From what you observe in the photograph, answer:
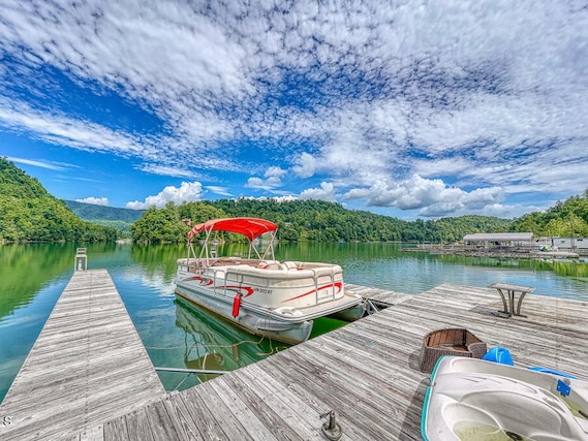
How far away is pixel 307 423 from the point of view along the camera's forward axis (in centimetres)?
257

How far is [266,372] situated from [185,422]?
123 cm

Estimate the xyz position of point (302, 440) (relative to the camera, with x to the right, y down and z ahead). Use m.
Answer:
(0.07, 2.05, 2.37)

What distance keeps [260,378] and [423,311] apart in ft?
16.1

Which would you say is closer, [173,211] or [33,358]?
[33,358]

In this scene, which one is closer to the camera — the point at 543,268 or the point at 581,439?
the point at 581,439

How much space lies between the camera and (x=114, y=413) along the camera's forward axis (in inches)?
117

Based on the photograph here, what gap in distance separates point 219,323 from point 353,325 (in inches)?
208

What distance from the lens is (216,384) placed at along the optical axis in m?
3.25

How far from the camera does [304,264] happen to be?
8854mm

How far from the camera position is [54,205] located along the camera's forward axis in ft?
213

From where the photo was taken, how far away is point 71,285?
10183 mm

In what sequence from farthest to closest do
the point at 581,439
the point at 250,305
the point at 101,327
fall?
the point at 250,305
the point at 101,327
the point at 581,439

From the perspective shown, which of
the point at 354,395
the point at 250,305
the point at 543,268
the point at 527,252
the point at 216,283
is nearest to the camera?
the point at 354,395

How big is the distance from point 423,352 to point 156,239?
221 ft

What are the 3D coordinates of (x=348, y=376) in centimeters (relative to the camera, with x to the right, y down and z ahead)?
(73, 212, 348)

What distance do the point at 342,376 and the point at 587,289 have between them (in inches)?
817

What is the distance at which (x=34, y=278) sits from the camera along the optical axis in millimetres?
14897

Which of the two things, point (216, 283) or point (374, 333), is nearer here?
point (374, 333)

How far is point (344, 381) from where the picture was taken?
3.36m

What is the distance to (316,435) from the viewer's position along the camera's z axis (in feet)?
7.96

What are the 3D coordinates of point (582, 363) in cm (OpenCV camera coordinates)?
(437, 218, 402)

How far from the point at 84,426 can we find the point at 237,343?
190 inches
